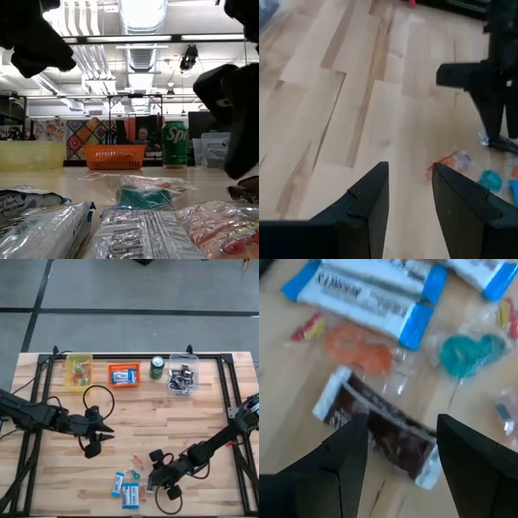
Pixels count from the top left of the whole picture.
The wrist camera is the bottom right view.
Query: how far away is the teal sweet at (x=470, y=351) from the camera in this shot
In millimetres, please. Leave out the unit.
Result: 138
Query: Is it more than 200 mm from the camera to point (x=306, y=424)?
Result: no
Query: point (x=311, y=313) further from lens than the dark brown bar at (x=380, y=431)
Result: yes
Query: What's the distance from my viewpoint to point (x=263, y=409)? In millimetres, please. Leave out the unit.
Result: 129
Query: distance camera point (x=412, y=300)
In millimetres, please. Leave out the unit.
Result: 151
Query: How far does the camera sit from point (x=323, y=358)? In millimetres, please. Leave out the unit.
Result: 142
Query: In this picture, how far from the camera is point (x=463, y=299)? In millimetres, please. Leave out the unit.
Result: 165
